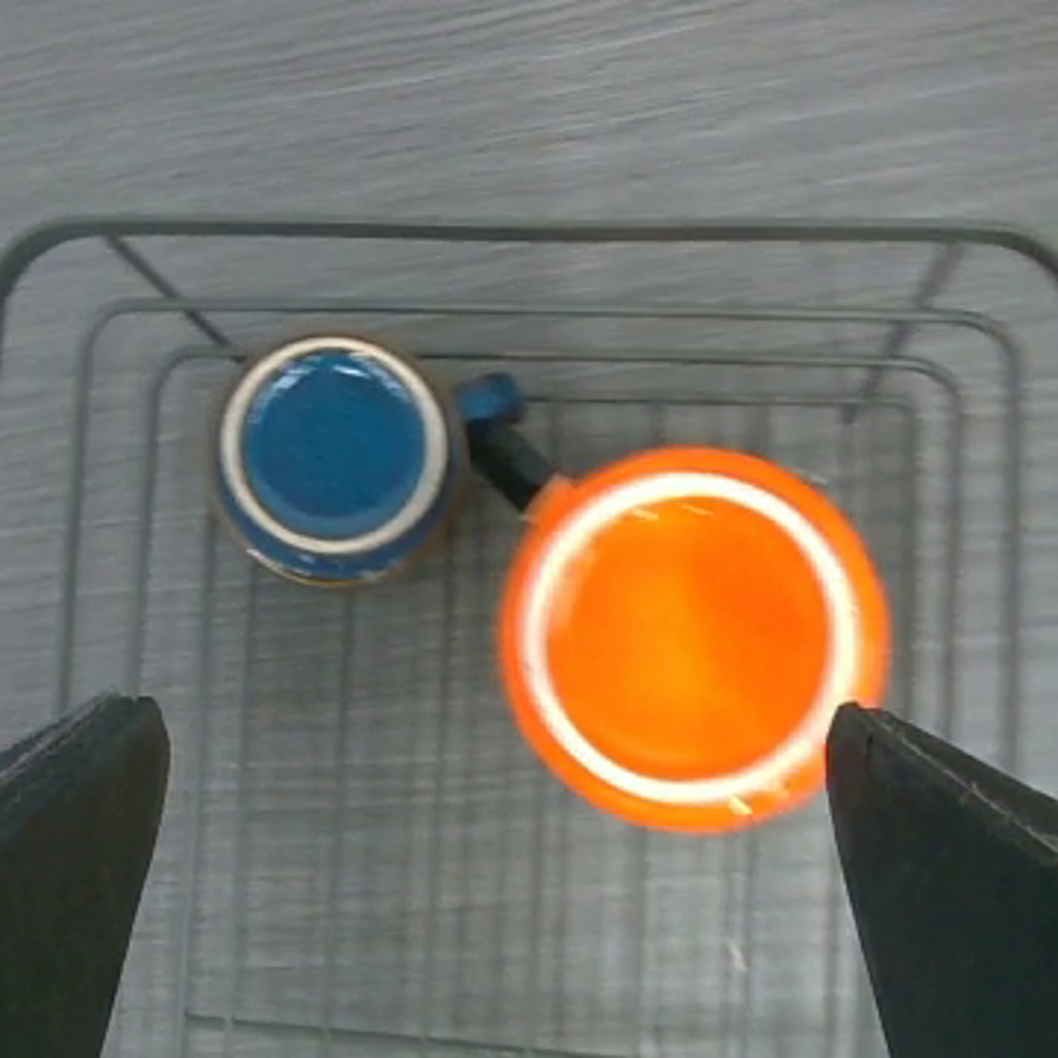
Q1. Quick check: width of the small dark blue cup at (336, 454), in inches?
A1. About 2.2 inches

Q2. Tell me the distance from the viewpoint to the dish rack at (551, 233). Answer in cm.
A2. About 36.6 centimeters

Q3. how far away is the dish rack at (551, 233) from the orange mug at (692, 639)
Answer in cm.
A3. About 17.5 centimeters

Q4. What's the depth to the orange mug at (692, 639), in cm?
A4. About 24.4 centimeters

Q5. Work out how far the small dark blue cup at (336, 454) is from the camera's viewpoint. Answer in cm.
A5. About 26.3 centimeters

